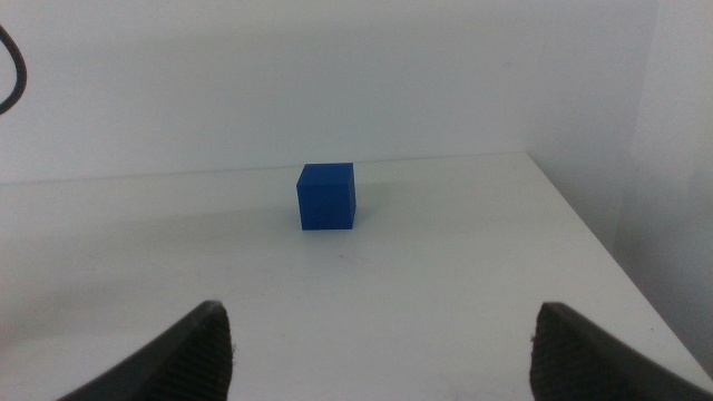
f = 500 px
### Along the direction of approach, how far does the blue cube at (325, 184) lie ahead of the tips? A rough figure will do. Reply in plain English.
In the pointing direction, the distance still to close between the jaws and the blue cube at (325, 184) is 34 cm.

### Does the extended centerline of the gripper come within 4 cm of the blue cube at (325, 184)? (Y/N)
N.

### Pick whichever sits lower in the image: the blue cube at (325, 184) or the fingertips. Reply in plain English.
In the image, the fingertips appear lower than the blue cube at (325, 184).

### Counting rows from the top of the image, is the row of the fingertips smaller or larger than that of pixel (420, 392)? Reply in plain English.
The row number is smaller for the fingertips.

